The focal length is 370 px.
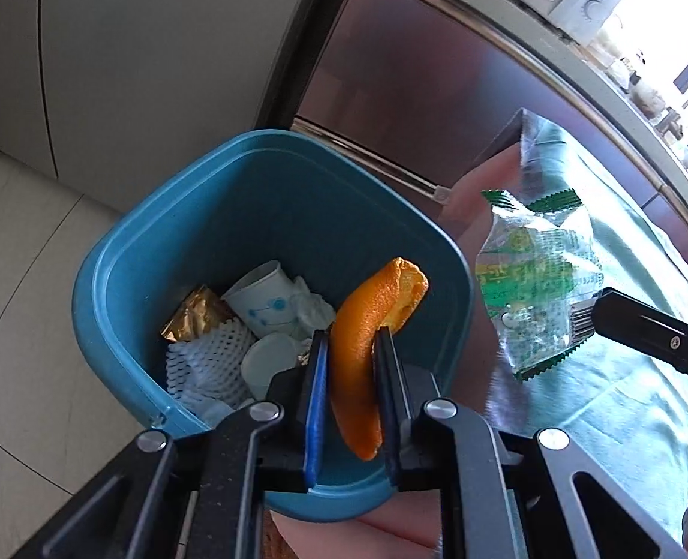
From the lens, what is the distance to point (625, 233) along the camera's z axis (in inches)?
12.03

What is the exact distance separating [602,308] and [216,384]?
26.1 cm

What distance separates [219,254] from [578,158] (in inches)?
15.29

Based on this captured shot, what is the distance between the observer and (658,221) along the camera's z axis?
2.040 ft

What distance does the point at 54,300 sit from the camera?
0.693 meters

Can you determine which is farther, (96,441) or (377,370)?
(96,441)

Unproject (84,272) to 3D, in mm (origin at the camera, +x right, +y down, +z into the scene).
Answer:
(-124, -1, 144)

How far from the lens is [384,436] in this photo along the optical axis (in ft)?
0.271

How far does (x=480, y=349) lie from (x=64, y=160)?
979 mm

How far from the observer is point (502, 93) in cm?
51.8

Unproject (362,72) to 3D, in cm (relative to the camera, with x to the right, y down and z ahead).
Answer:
(3.0, -34.4, 54.6)

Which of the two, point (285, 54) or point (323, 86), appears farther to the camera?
point (323, 86)

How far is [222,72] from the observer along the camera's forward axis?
485 millimetres

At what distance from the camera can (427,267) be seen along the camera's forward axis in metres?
0.261

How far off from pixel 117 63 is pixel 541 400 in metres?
0.736

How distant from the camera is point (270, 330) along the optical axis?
1.067ft

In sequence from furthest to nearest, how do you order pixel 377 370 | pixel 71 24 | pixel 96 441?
1. pixel 96 441
2. pixel 71 24
3. pixel 377 370

